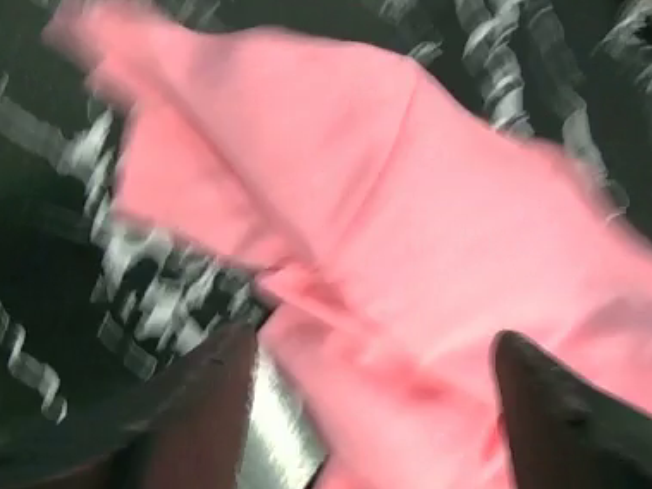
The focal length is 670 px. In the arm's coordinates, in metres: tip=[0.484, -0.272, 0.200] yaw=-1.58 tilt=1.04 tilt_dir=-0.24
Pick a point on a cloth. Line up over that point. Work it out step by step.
Cloth: at (406, 233)
Where the gripper would land: (240, 347)
Error right in the image ≈ 0.076 m
Error up in the image ≈ 0.057 m
Image right, in the arm's axes = (cos(yaw), sin(yaw)) = (cos(-1.58), sin(-1.58)) = (-0.009, -1.000)
Image up, in the arm's axes = (-sin(yaw), cos(yaw)) = (1.000, -0.009)
Move = error right · image right + error up · image up = 0.076 · (-0.009, -1.000) + 0.057 · (1.000, -0.009) = (0.056, -0.077) m
Target = tip + move = (0.484, -0.272) + (0.056, -0.077) = (0.540, -0.349) m
Length of the move = √(0.056² + (-0.077)²) = 0.095 m
Already lined up (within 0.02 m)? 0.095 ≥ 0.02, so no
